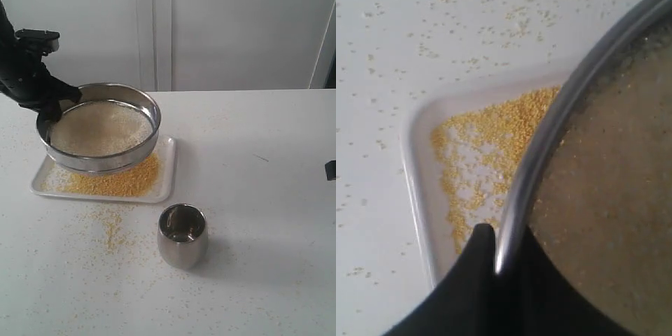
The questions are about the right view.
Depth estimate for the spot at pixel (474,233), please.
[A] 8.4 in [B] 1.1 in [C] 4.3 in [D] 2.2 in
C
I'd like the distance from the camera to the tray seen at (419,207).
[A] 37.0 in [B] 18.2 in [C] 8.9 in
C
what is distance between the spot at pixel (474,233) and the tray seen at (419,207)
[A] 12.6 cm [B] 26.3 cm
A
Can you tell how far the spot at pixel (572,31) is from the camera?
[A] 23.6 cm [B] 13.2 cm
A
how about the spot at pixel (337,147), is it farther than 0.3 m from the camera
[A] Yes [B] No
B
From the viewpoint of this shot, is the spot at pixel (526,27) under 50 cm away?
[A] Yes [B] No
A
